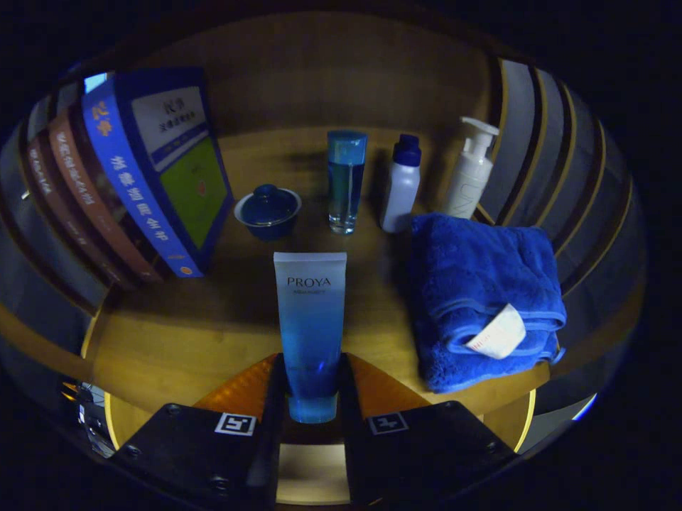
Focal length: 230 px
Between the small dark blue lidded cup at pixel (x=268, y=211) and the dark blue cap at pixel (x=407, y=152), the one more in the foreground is the dark blue cap.
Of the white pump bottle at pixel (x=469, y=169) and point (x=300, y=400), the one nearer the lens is point (x=300, y=400).
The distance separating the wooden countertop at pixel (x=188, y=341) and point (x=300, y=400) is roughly fourteen centimetres.
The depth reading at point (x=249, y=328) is nineteen centimetres.
